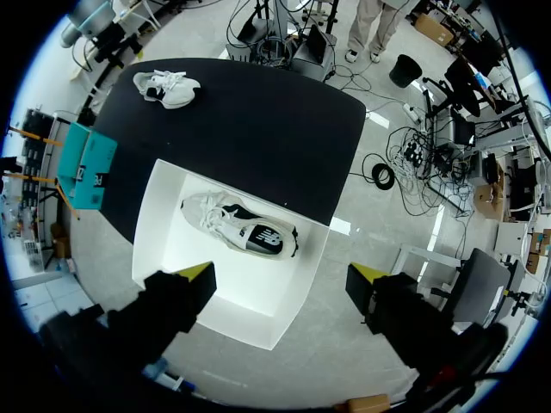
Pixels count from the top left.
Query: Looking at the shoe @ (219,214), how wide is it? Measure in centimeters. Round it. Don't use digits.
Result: nine centimetres
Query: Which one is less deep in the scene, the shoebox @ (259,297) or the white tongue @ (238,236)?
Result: the white tongue
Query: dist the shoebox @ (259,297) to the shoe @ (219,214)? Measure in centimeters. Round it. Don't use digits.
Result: twenty-five centimetres
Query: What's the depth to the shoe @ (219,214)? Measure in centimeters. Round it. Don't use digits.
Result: thirty-seven centimetres
